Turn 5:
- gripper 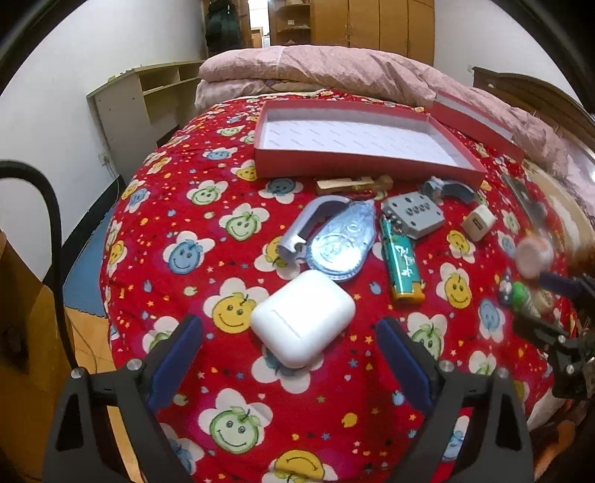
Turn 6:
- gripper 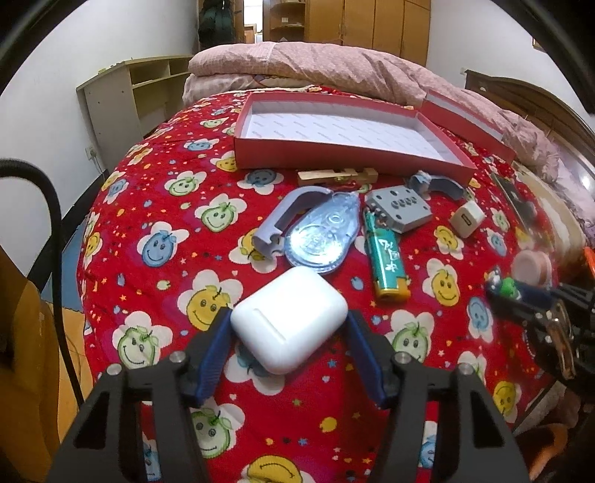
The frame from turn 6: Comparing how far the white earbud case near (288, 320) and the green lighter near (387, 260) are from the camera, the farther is the green lighter.
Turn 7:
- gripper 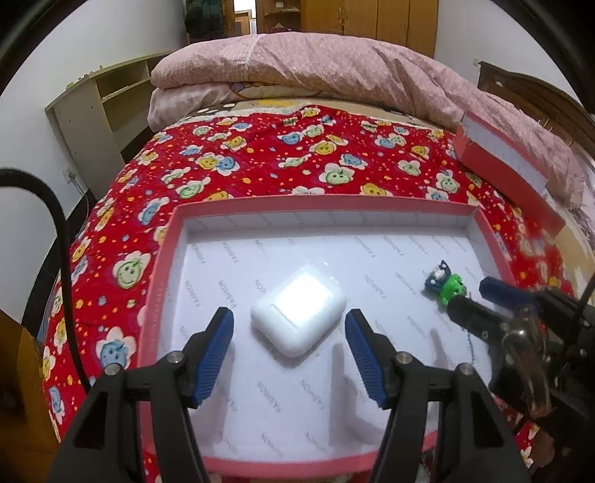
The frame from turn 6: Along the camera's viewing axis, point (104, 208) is 17.4 centimeters out.
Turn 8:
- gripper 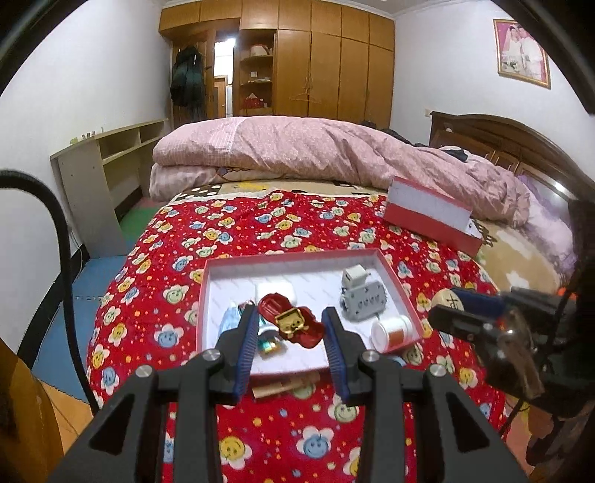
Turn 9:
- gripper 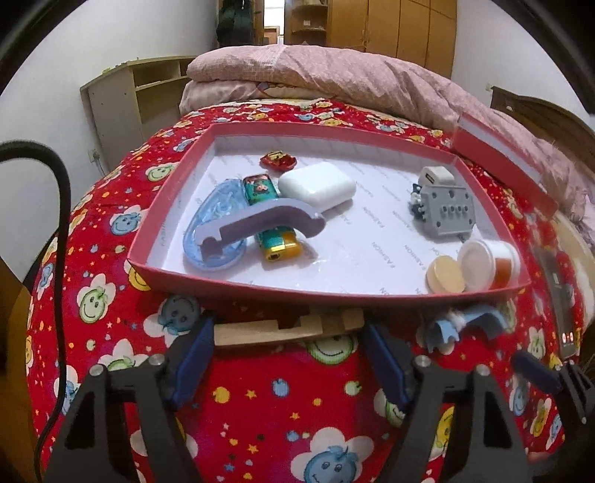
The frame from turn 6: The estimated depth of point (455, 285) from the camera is 13.6 centimeters.
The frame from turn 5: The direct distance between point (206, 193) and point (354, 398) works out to 20.7 centimeters.
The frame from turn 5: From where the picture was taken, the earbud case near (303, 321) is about 11.4 centimeters away.
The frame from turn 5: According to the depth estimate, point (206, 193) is 20.6 centimeters from the camera.
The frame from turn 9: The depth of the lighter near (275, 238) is 13.5 centimeters.
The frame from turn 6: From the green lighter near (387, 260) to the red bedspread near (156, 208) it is 18.2 centimeters.
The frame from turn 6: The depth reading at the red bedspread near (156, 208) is 16.7 centimeters.
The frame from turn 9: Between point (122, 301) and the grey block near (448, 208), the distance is 25.1 centimeters.
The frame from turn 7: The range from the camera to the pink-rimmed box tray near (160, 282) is 13.2 centimeters.
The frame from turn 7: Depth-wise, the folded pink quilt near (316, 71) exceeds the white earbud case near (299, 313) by 31.2 centimeters.
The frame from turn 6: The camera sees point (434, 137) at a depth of 26.1 centimeters.
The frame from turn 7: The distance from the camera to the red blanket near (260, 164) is 25.9 centimeters.
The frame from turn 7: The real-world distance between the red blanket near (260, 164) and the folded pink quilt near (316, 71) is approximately 41.4 centimeters.
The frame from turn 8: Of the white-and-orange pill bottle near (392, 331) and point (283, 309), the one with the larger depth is the white-and-orange pill bottle near (392, 331).
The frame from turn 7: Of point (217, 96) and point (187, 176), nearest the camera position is point (187, 176).
